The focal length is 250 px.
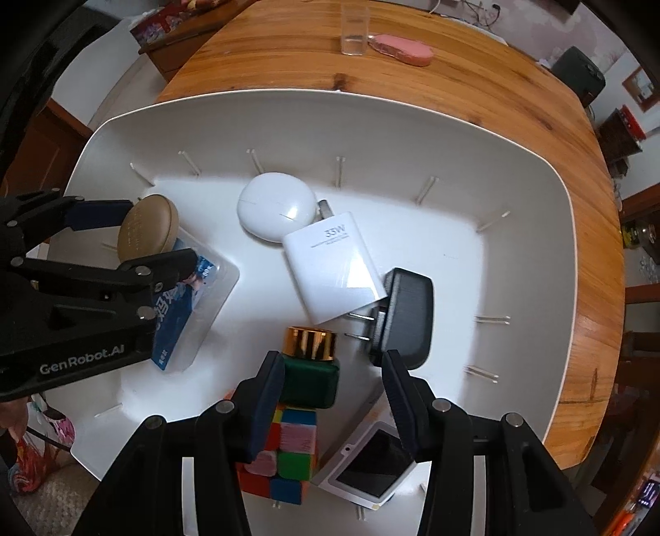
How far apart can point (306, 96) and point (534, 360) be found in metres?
0.171

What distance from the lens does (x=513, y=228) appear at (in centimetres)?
13.1

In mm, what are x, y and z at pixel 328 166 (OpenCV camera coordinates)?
(-4, -79, 148)

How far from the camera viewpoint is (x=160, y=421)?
60mm

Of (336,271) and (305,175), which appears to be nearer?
(336,271)

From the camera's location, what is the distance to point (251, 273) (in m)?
0.166

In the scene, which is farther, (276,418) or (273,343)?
(273,343)

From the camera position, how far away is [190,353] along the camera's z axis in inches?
5.96

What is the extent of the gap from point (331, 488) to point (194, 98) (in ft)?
0.798

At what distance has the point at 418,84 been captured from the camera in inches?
7.16

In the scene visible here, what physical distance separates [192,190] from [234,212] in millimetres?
49

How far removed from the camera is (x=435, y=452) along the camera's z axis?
0.204ft

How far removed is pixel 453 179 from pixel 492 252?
0.062 meters

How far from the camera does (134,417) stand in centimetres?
15.5

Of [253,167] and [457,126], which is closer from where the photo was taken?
[457,126]

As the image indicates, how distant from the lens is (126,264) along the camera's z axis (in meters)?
0.078

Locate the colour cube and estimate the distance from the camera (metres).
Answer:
[285, 458], 0.104 metres

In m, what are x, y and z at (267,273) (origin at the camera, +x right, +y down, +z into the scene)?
(-0.044, -0.012, 0.166)
